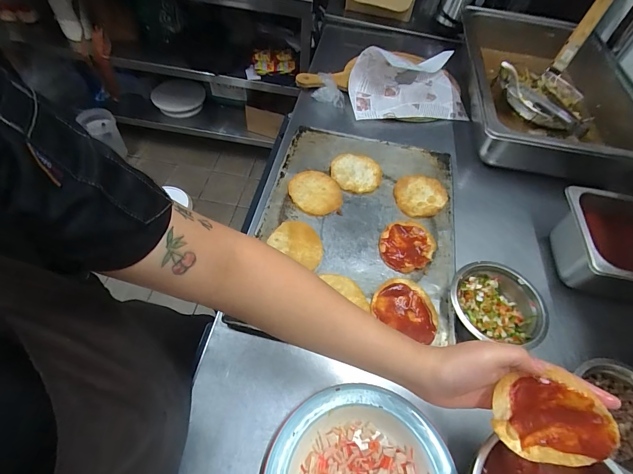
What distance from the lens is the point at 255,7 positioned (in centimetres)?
107.9

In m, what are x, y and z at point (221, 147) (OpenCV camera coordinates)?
(-0.492, -0.461, 1.693)

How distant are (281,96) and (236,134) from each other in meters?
0.349

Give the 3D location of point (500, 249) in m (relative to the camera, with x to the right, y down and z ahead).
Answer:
(0.334, 0.023, 0.595)

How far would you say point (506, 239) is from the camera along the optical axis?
1.986 ft

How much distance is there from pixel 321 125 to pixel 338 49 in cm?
50.4

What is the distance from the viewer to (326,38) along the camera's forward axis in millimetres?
1071

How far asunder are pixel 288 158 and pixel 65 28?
1.395 m

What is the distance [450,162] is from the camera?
2.183 feet

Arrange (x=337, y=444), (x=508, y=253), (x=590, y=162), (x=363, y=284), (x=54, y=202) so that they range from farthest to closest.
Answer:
(x=590, y=162) → (x=508, y=253) → (x=363, y=284) → (x=337, y=444) → (x=54, y=202)

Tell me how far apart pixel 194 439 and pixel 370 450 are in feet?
0.682

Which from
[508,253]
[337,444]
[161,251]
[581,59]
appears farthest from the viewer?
[581,59]

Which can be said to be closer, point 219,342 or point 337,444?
point 337,444

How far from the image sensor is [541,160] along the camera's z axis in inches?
27.87

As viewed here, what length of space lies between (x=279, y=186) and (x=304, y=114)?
0.281 metres

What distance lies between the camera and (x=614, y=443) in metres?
0.276

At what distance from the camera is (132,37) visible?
4.645 feet

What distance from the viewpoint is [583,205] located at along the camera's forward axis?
0.539 metres

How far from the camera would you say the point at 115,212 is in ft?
0.676

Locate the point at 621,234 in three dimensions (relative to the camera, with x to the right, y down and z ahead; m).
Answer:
(0.555, -0.004, 0.598)

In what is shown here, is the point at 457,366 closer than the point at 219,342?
Yes

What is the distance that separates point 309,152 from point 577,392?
1.780 ft

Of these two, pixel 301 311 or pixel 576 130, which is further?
pixel 576 130
